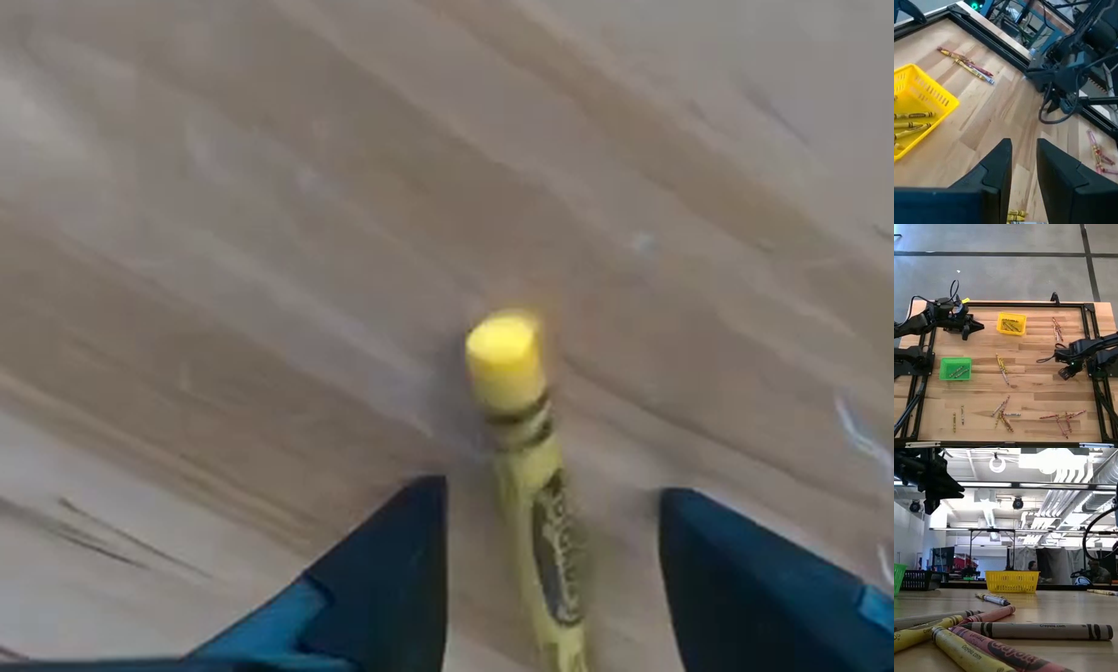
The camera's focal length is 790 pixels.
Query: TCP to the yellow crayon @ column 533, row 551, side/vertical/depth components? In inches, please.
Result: 0.2 to the left; 0.2 down; 0.0 back
